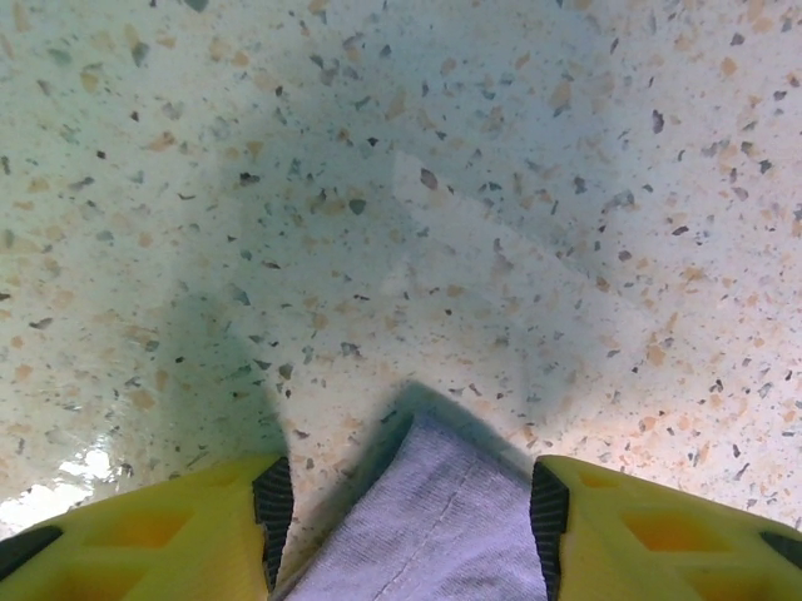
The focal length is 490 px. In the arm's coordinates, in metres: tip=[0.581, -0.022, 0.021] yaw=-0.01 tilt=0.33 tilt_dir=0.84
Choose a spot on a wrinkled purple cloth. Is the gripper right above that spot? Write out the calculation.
Wrinkled purple cloth: at (441, 531)
Going straight down, the gripper lands at: (405, 473)
Gap right in the picture ≈ 0.008 m
Gap up in the picture ≈ -0.015 m
Picture right, in the arm's axes = (cos(yaw), sin(yaw)) = (cos(-0.01), sin(-0.01)) = (1.000, -0.010)
Picture up, in the arm's axes = (-sin(yaw), cos(yaw)) = (0.010, 1.000)
Move = gap right * picture right + gap up * picture up = 0.008 * (1.000, -0.010) + (-0.015) * (0.010, 1.000) = (0.008, -0.015) m
Goal = tip + move = (0.581, -0.022) + (0.008, -0.015) = (0.589, -0.037) m
Length of the move = sqrt(0.008^2 + (-0.015)^2) = 0.017 m
Lined up (within 0.02 m)? 0.017 < 0.02, so yes
